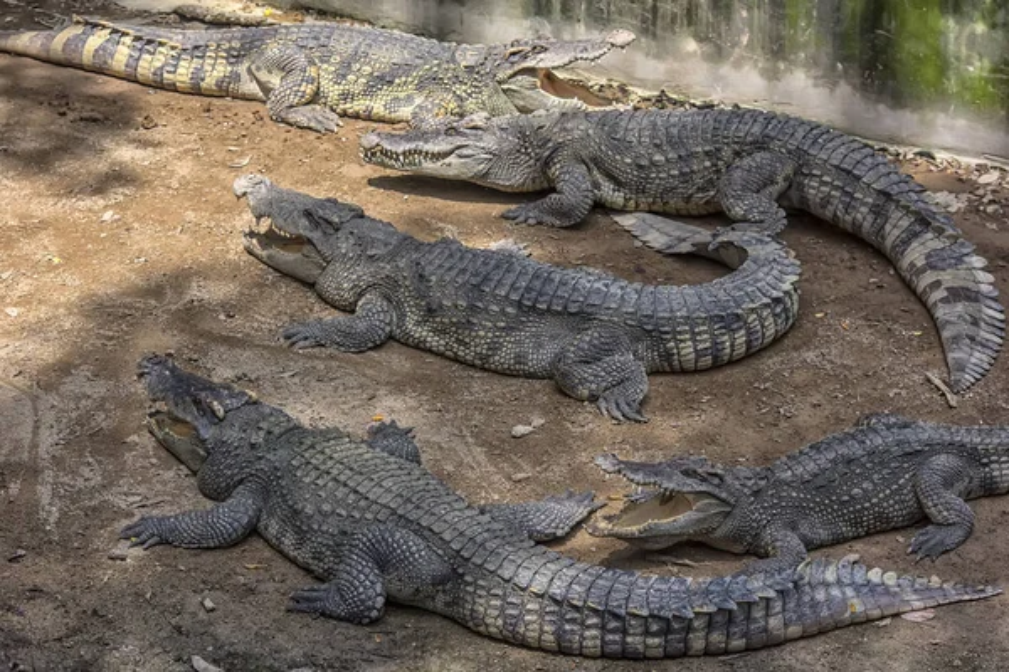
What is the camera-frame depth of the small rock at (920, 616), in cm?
537.1
